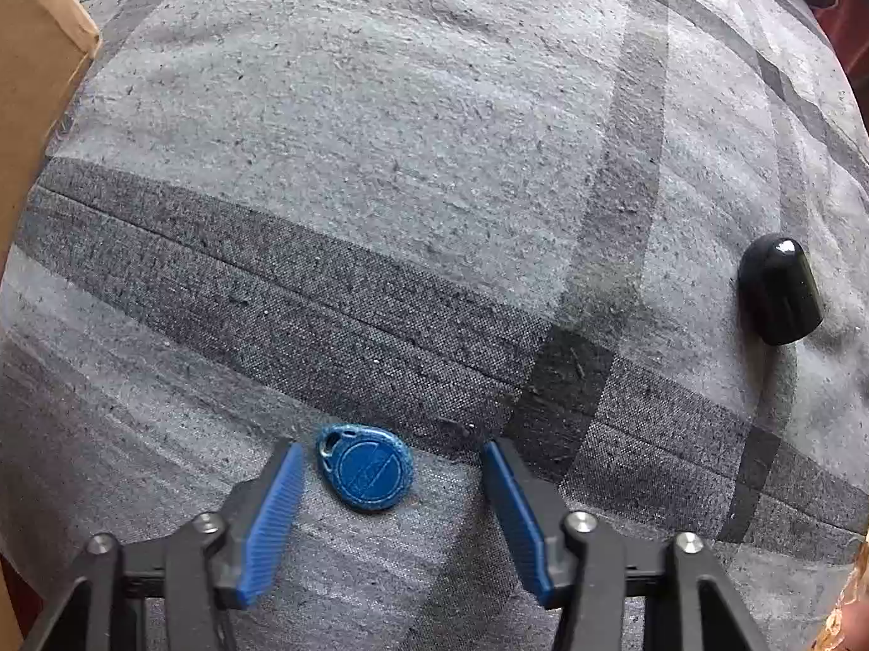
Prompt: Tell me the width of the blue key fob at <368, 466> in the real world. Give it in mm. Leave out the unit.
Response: 30

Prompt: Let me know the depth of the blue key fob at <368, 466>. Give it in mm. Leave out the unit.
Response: 118

